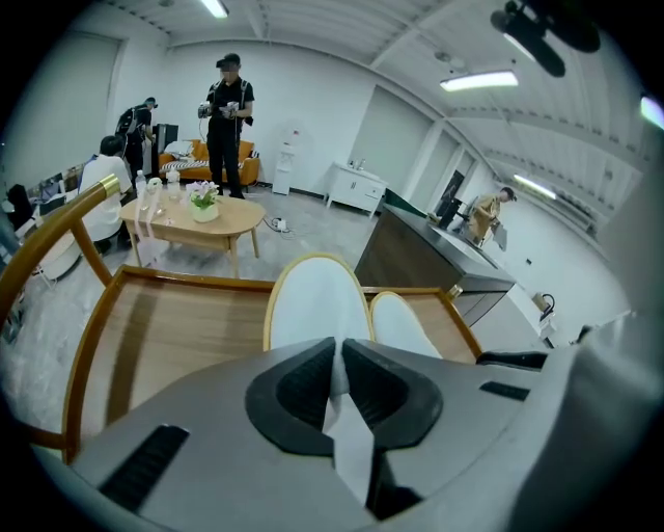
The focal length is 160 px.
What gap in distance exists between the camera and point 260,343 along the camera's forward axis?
16.6cm

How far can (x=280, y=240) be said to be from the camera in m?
1.510

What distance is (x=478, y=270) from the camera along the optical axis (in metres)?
0.395

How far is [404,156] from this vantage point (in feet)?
9.404

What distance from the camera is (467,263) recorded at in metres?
0.397

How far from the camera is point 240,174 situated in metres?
2.022

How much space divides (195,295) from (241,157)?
3050 millimetres

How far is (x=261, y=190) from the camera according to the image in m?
2.465

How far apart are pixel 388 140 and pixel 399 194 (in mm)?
1256

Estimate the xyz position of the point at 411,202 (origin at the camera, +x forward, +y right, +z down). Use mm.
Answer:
(3588, 1853, -1551)

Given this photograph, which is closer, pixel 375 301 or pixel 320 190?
pixel 375 301

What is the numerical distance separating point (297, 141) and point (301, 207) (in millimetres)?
1140

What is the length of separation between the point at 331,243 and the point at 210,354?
1.700 metres

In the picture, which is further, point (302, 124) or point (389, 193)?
point (389, 193)

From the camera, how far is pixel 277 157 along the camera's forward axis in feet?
7.234

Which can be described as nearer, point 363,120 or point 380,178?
point 363,120

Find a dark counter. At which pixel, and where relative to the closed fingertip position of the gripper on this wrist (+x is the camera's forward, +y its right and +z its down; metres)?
[415, 249], offset (0.387, 0.255, -0.101)

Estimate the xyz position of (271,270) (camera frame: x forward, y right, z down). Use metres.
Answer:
(1.160, -0.510, 0.053)
